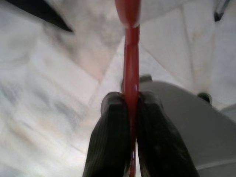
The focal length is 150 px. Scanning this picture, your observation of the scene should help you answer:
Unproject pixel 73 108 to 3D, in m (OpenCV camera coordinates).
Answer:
(-0.193, 0.082, 0.630)

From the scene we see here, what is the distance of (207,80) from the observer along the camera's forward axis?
60.2cm

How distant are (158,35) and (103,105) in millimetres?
575

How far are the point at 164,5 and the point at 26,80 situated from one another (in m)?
0.639

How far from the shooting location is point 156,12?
0.581 meters

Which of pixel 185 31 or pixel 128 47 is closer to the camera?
pixel 128 47

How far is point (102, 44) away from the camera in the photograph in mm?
598

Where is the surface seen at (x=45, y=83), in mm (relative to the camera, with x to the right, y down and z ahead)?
(-309, -22, 626)

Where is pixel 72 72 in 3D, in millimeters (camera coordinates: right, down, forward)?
(-192, -67, 614)

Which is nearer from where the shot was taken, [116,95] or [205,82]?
[116,95]

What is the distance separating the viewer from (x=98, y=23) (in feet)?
1.940

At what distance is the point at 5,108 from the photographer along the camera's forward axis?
2.134 ft

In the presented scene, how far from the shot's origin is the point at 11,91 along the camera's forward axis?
641 millimetres

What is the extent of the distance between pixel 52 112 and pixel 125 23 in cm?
64.2

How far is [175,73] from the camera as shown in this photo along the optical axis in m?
0.600

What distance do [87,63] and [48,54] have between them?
6.64 inches

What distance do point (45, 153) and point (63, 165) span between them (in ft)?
0.324

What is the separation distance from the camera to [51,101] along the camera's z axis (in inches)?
24.90

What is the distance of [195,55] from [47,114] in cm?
66.2

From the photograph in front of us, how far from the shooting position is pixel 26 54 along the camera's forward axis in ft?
2.034

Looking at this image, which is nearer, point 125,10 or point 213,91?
point 125,10
